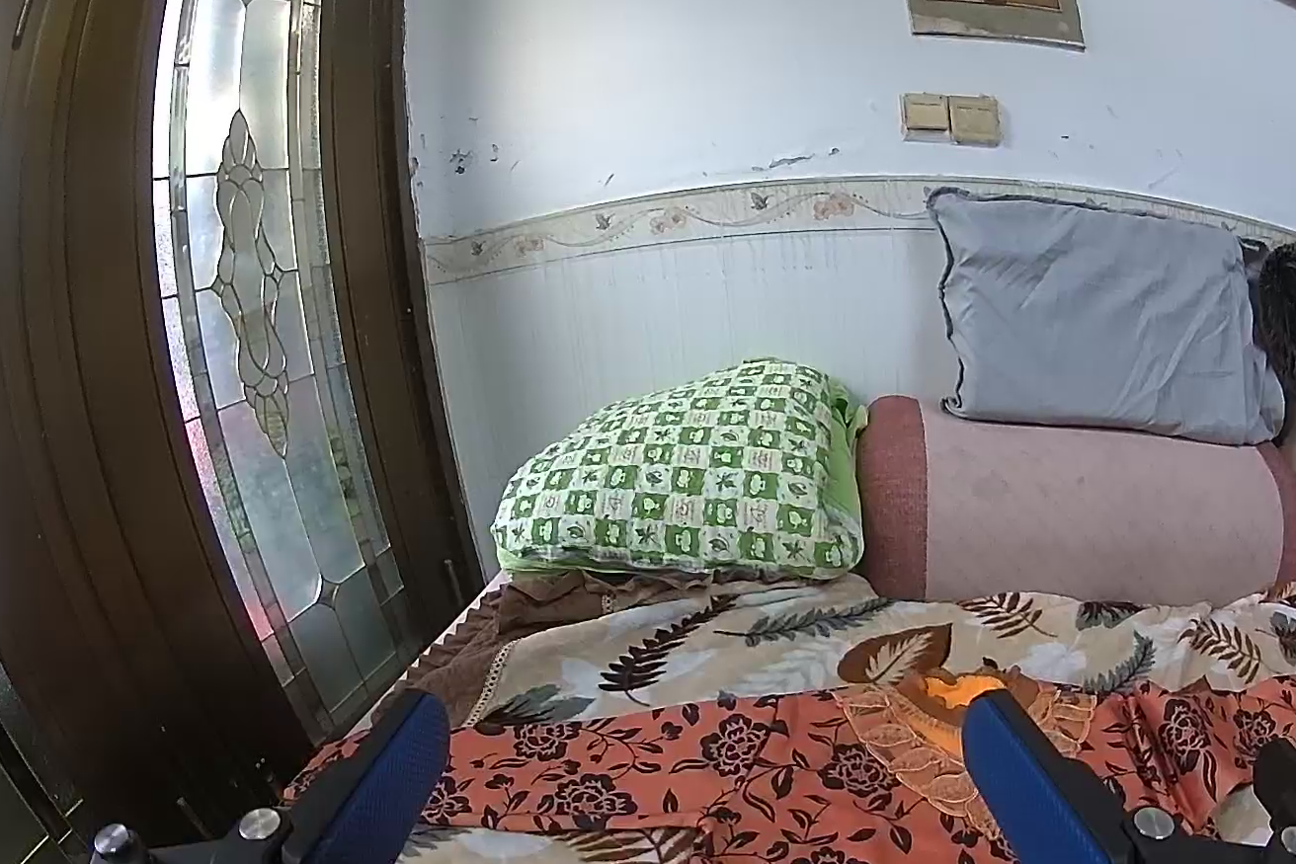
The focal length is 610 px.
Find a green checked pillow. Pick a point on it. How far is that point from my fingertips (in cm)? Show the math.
Where the fingertips would meet: pixel (700, 676), depth ≈ 13.1 cm
Green checked pillow: pixel (734, 466), depth ≈ 78.9 cm
Ahead = object depth − fingertip depth = 78.9 − 13.1 = 65.8 cm
Right of the fingertips ≈ 4.3 cm
Down from the fingertips ≈ -10.3 cm
Total distance = √(ahead² + right² + down²) = √(65.8² + 4.3² + (-10.3)²) = 66.7 cm
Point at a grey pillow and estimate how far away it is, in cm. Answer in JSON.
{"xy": [1080, 314], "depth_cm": 75.3}
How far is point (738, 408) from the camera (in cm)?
86.1
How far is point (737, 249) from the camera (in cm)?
99.3
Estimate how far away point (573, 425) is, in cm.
122.7
